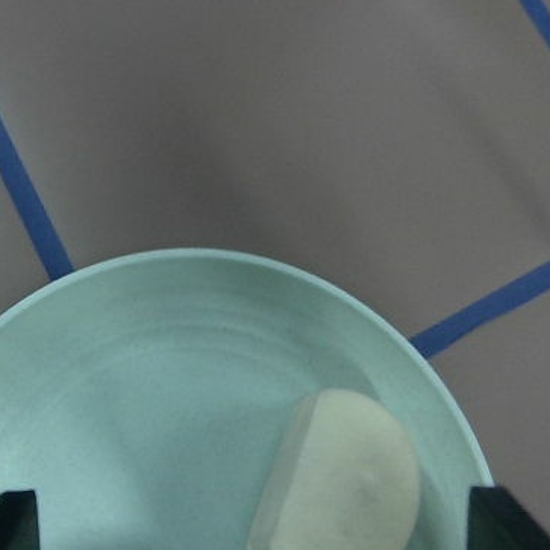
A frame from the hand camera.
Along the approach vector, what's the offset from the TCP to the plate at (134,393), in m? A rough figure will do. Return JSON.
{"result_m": 0.09}
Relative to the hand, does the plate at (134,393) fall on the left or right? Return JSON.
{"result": "left"}
